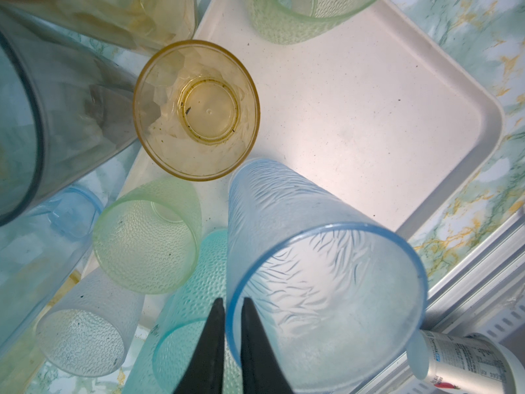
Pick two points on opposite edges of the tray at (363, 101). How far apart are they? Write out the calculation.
Actual span ≈ 27.6 cm
Opposite edges: (202, 19), (482, 163)
Span in the image = sqrt((482 - 202)^2 + (163 - 19)^2) = 315 px
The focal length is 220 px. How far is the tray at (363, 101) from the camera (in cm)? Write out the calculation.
Depth = focal length * actual span / span in the image = 220 * 27.6 / 315 = 19.3 cm
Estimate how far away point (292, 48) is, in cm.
18.5
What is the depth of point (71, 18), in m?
0.075
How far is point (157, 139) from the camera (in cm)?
14.7
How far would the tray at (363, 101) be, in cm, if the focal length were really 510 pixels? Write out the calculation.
Depth = focal length * actual span / span in the image = 510 * 27.6 / 315 = 44.7 cm
